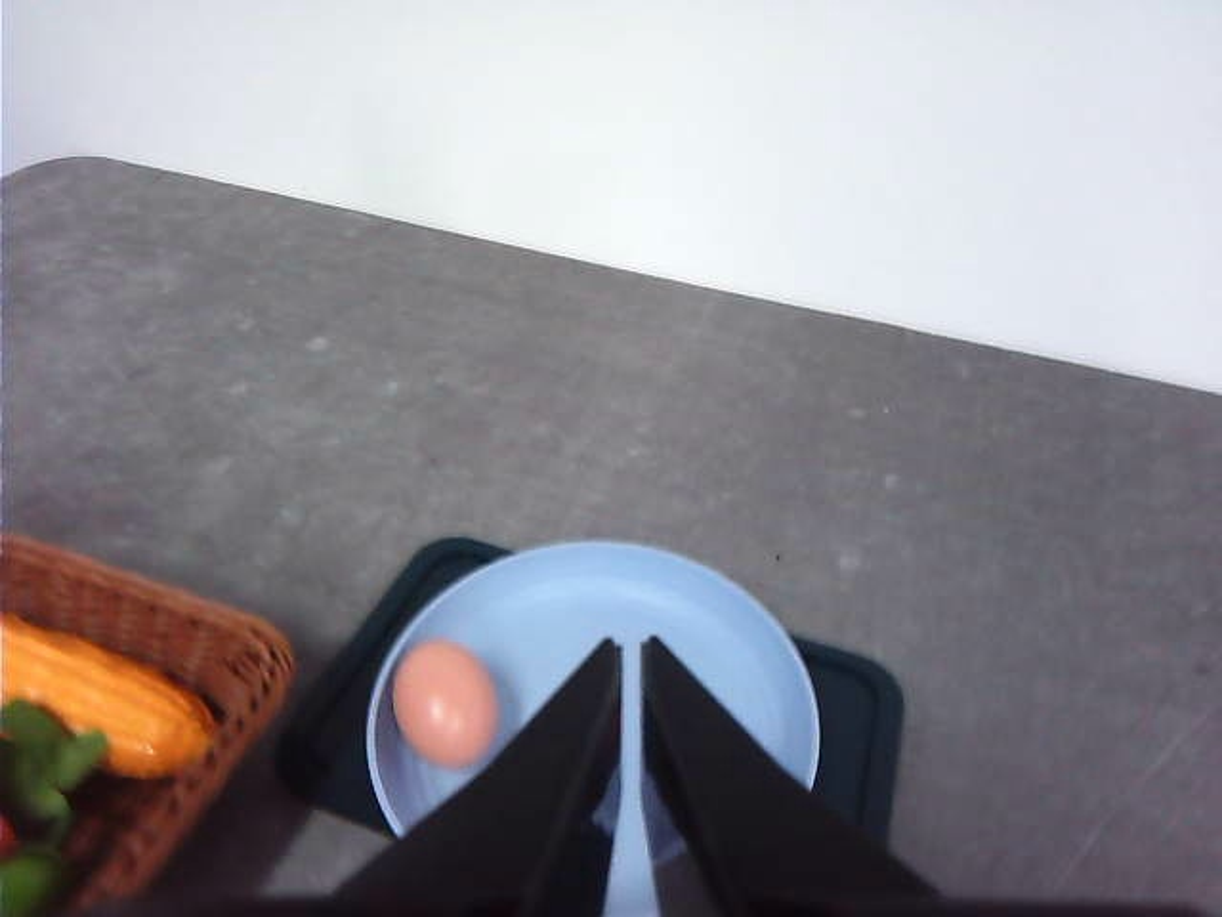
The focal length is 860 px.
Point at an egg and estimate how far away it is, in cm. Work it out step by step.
Position in the image: (447, 711)
Endpoints: (444, 640), (444, 765)
Span in pixels = 765 - 640 = 125 px
Physical span: about 5.2 cm
Depth = focal length * physical span / span in pixels = 860 * 5.2 / 125 = 35.8 cm
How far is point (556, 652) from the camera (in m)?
0.429
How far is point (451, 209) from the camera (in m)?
0.772
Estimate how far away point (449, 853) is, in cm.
7.1
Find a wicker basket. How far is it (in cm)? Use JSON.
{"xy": [226, 654], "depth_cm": 37.0}
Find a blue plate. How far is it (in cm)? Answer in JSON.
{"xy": [531, 612], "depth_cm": 44.1}
